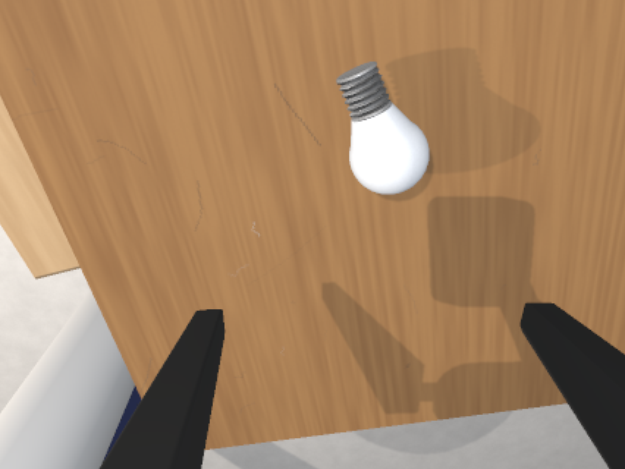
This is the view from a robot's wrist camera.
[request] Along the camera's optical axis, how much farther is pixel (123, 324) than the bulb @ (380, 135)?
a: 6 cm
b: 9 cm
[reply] a
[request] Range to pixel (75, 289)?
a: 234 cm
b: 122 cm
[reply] b
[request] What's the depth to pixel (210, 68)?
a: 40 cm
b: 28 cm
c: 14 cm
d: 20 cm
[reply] c
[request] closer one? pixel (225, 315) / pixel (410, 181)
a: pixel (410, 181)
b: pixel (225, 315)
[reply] a
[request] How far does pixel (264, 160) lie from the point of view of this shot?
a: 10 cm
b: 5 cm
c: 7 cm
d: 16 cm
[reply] d
